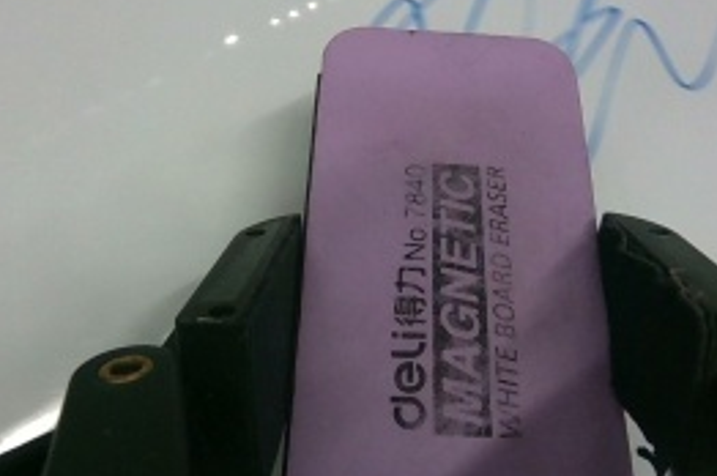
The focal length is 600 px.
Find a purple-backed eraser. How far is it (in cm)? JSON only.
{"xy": [461, 463], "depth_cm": 7.7}
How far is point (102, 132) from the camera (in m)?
0.137
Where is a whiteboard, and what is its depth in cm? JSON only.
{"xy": [67, 88], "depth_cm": 14.2}
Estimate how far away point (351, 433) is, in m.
0.078
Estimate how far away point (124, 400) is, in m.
0.061
